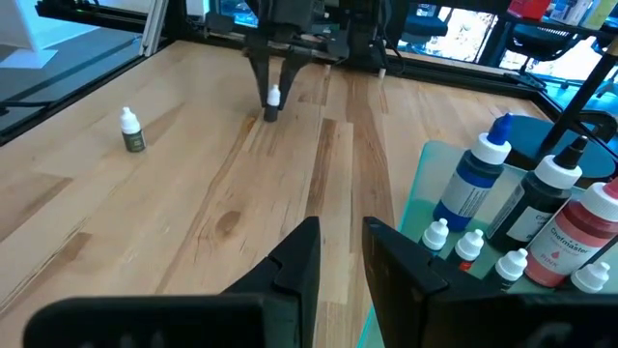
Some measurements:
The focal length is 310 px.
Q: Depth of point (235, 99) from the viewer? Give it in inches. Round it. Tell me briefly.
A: The distance from the camera to point (235, 99) is 18in.
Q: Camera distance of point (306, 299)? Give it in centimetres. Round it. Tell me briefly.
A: Looking through the camera, point (306, 299) is about 7cm away.
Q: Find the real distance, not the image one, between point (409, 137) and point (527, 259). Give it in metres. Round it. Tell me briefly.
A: The real-world distance between point (409, 137) and point (527, 259) is approximately 0.22m.
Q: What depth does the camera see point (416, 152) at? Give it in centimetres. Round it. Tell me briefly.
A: Point (416, 152) sits 42cm from the camera.
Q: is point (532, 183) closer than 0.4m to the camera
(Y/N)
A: Y
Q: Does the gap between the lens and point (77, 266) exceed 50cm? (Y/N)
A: N
